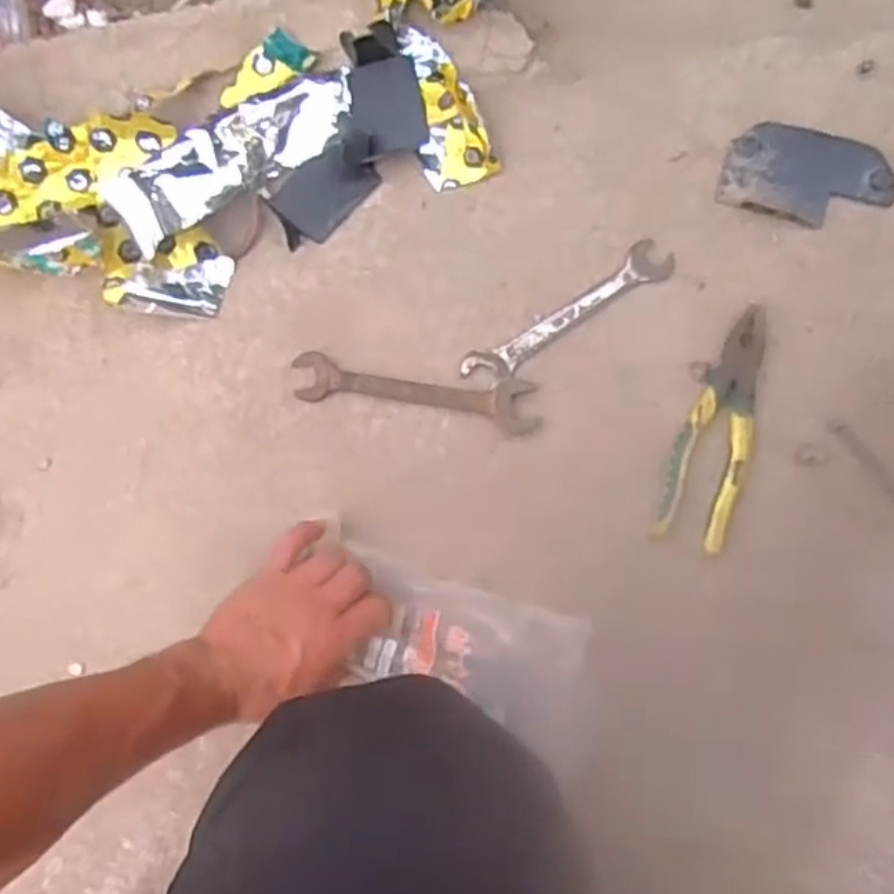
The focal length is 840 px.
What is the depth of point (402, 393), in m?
0.666
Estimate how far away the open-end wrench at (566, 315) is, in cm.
68.4
